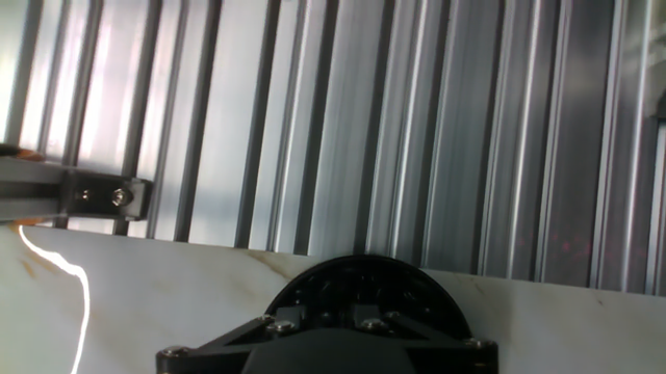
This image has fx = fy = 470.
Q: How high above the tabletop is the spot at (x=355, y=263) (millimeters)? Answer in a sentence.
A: Relative to the tabletop, the height of the spot at (x=355, y=263) is 43 mm.
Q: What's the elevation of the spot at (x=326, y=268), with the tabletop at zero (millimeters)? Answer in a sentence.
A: The spot at (x=326, y=268) is 46 mm above the tabletop.
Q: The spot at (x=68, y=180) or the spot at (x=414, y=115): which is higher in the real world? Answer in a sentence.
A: The one that's higher is the spot at (x=68, y=180).
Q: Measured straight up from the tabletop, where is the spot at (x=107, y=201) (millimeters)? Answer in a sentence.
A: Measured up from the tabletop, the spot at (x=107, y=201) is at 17 mm.
